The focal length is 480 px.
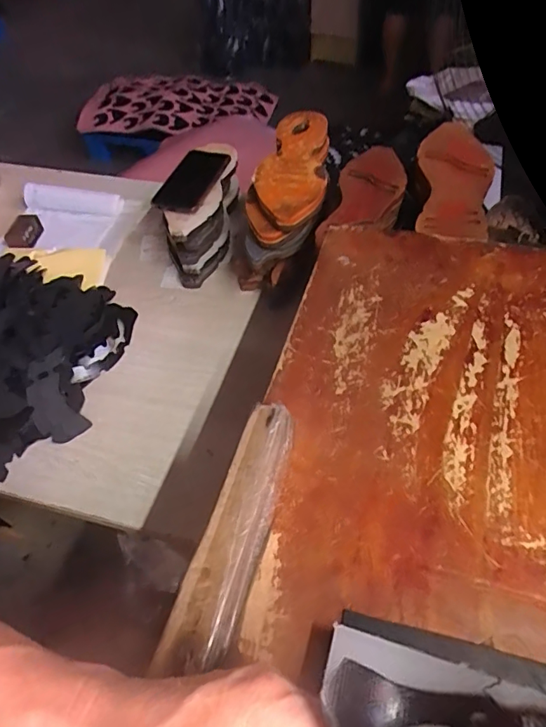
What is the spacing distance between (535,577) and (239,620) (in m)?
0.21

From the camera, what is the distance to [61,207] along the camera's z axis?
0.93 m

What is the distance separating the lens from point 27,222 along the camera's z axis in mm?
888

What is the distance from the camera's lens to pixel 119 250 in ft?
2.92

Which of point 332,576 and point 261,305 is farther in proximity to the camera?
point 261,305

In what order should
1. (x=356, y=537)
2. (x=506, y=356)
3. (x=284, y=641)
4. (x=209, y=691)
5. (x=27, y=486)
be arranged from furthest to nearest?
(x=27, y=486), (x=506, y=356), (x=356, y=537), (x=284, y=641), (x=209, y=691)

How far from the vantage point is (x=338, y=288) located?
0.51 meters

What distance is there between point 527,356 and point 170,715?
400mm

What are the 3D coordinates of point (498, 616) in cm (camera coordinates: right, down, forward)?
(15.0, 16.8, 31.8)

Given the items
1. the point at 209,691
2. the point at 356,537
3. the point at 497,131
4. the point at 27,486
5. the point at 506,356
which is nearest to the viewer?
the point at 209,691

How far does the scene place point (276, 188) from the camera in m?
0.71

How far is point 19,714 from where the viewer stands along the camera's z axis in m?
0.20

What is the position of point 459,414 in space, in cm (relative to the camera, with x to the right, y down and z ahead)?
(16.0, 4.4, 41.0)

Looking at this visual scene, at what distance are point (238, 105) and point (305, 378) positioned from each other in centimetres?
244.3

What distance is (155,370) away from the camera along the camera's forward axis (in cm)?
71.5

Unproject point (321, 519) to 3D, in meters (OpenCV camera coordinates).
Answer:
(0.037, 0.120, 0.366)

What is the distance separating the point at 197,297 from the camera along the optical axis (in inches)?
31.60

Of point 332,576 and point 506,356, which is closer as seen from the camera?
point 332,576

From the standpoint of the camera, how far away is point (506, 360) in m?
0.44

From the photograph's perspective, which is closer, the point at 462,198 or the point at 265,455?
the point at 265,455

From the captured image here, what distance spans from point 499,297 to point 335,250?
181mm

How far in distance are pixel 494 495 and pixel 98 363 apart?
544 mm

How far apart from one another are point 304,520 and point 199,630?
106mm
